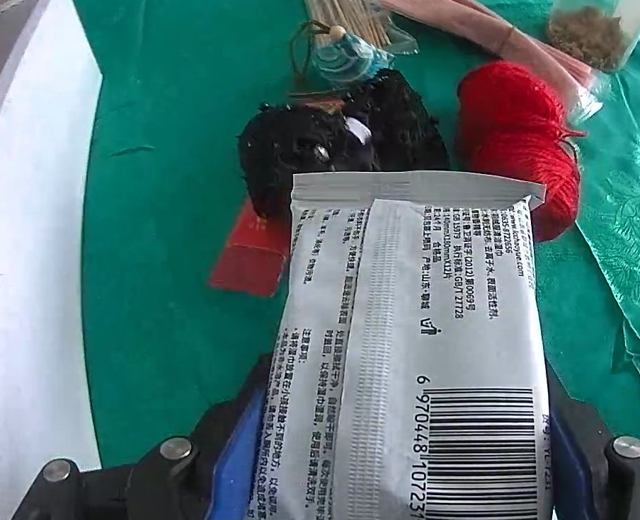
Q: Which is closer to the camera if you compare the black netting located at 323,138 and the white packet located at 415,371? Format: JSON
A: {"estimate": "white packet"}
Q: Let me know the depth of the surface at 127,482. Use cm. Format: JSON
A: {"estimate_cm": 7.3}
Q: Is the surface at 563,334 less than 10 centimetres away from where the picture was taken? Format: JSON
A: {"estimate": false}
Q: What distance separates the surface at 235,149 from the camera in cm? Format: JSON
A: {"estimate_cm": 26.1}
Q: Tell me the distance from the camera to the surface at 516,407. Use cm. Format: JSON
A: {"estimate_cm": 8.2}
